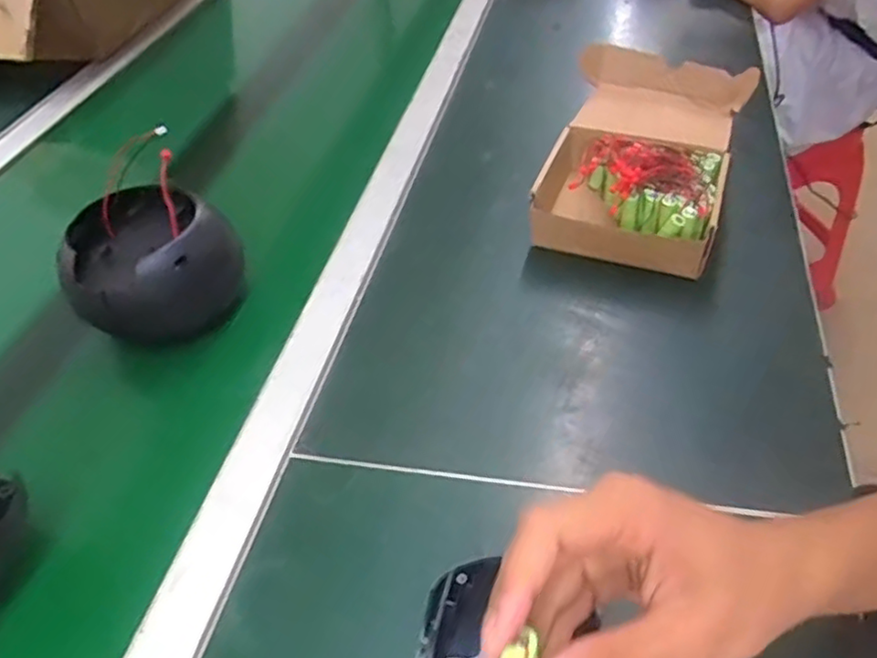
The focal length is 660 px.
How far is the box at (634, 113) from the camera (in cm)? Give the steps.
Edges: (662, 57), (605, 261)
True size: about 21.4 cm
Size in pixels = sqrt((662 - 605)^2 + (261 - 57)^2) = 212 px
Distance from the camera = focal length * true size / size in pixels = 660 * 21.4 / 212 = 66.6 cm
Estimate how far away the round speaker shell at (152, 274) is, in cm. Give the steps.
Edges: (57, 265), (244, 265)
True size: about 15.2 cm
Size in pixels = 244 - 57 = 187 px
Distance from the camera = focal length * true size / size in pixels = 660 * 15.2 / 187 = 53.6 cm
